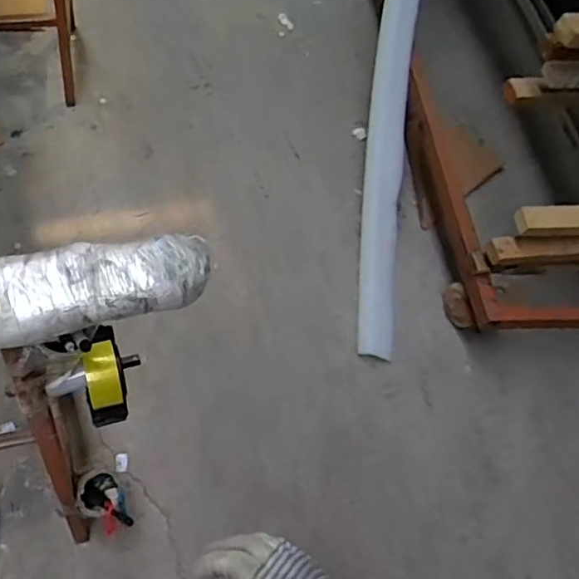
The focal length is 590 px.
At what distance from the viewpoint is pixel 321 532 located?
1.437 metres

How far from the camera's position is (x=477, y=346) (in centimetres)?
172.1

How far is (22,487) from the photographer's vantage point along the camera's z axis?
1.263m

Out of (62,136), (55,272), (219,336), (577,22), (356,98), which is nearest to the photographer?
(55,272)

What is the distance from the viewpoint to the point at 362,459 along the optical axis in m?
1.477

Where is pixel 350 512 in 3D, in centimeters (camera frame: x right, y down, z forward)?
(13.0, 51.3, 144.7)

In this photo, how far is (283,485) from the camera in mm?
1458

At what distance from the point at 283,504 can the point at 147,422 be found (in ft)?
1.224

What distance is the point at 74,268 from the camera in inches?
24.79

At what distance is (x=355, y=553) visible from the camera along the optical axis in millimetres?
1424

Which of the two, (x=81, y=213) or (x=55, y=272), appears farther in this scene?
(x=81, y=213)

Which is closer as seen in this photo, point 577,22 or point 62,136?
point 577,22

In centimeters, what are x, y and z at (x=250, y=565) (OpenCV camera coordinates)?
(-3.3, 21.0, 46.6)

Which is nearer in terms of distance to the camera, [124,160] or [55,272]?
[55,272]

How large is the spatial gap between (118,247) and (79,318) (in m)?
0.094

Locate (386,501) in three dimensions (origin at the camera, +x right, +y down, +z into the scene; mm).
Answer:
(210, 482, 1448)

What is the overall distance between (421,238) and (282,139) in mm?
502

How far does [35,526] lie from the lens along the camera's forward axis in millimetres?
1238

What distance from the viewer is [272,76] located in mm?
1881

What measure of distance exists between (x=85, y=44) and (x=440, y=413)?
5.229 feet

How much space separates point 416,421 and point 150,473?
2.186 feet

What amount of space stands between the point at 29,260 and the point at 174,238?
0.560 ft

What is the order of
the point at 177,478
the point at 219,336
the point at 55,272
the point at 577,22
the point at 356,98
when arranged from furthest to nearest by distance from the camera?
the point at 356,98, the point at 219,336, the point at 177,478, the point at 577,22, the point at 55,272
